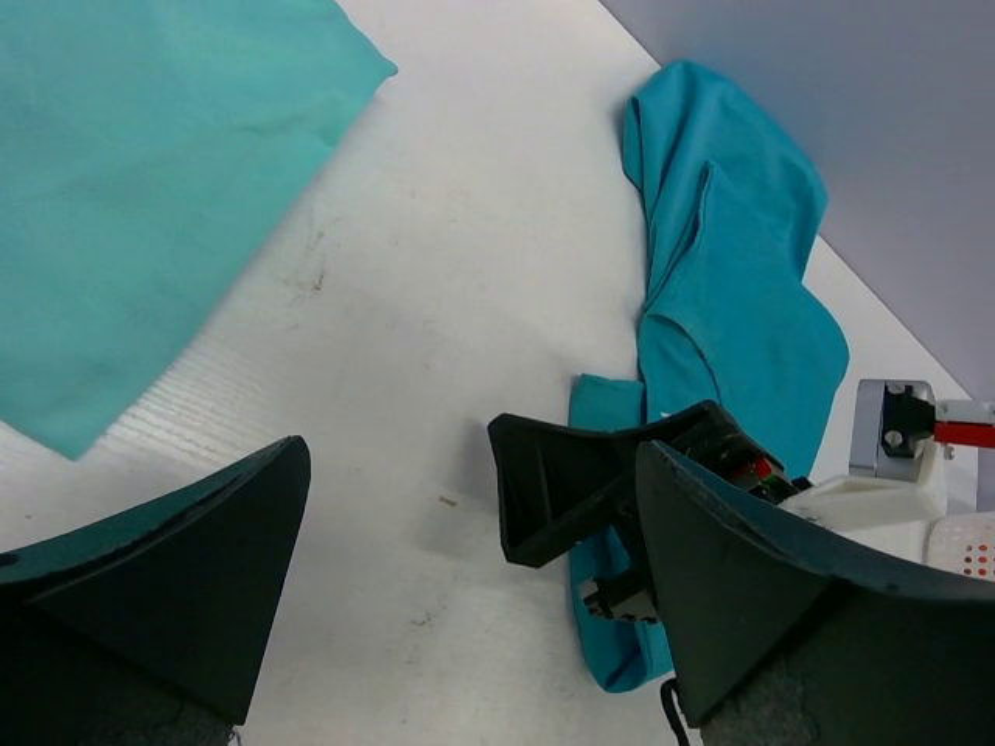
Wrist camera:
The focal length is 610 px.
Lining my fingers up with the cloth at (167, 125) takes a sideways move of 12 centimetres left.
